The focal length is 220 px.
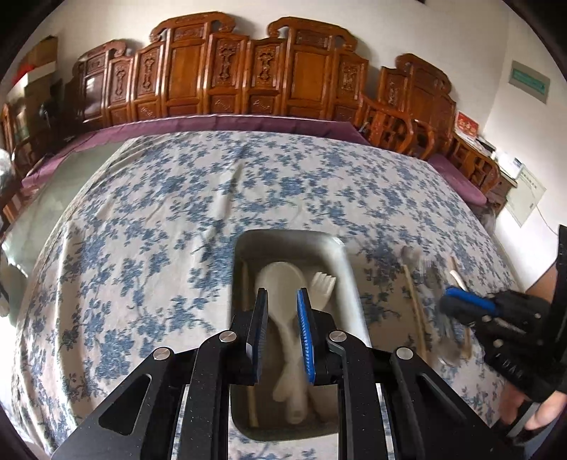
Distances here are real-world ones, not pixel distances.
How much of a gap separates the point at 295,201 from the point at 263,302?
11.28 inches

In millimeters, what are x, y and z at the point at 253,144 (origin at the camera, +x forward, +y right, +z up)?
(513, -76, 246)

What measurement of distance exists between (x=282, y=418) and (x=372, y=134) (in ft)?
3.819

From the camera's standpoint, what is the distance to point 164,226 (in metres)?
0.297

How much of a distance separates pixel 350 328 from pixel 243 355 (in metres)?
0.161

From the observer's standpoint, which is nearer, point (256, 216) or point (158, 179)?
point (256, 216)

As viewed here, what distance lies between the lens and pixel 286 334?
8.17 inches

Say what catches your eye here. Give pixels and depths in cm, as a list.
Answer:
- white spoon [279,279]: 23.4 cm
- blurred metal spoon [411,252]: 32.8 cm
- chopstick [244,279]: 25.3 cm
- white fork [324,283]: 24.7 cm
- grey tray [283,235]: 25.0 cm

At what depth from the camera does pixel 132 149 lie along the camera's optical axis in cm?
45.6

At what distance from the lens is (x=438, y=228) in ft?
1.283

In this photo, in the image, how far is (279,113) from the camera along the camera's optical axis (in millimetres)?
1080

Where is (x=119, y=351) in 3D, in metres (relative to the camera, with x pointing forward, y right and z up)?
(0.168, -0.182, -0.123)

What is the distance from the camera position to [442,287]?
11.18 inches

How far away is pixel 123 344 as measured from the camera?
0.174 m

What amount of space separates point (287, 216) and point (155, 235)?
0.207m

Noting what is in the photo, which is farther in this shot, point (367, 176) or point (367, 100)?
point (367, 100)

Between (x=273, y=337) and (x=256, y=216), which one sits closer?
(x=273, y=337)

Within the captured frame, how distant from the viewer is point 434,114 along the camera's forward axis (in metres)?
1.072
